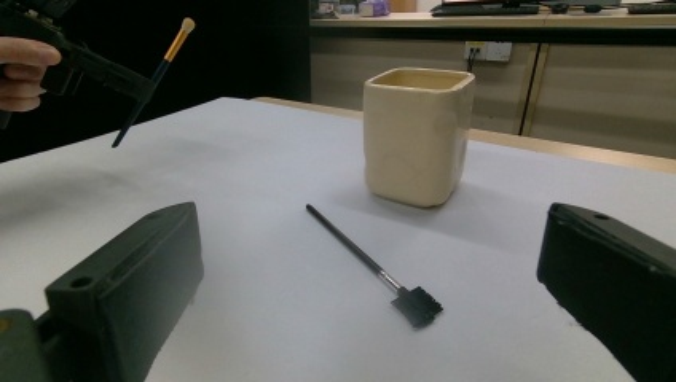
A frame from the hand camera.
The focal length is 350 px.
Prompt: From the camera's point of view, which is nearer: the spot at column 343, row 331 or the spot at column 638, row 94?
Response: the spot at column 343, row 331

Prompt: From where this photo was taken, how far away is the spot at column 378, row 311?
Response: 0.222 m

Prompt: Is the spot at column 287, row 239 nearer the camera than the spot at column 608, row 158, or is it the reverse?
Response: the spot at column 287, row 239

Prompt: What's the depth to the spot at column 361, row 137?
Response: 0.485 m

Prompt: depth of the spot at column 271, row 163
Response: 0.427 m

